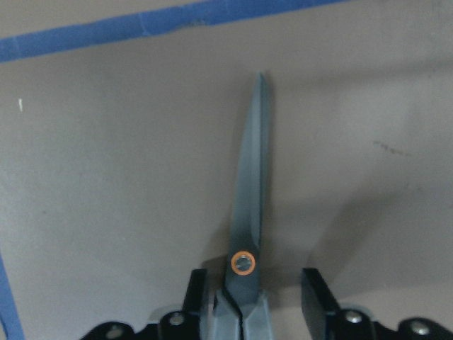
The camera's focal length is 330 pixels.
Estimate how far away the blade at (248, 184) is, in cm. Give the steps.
Physical size ≈ 9.9 cm
Endpoints: (240, 309), (255, 84)
Apparent size = √((255 - 240)² + (309 - 84)²) = 225 px
Depth = focal length × physical size / apparent size = 330 × 9.9 / 225 = 14.5 cm
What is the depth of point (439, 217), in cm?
14.9
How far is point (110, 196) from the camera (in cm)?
15.1
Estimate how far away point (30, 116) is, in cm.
14.6
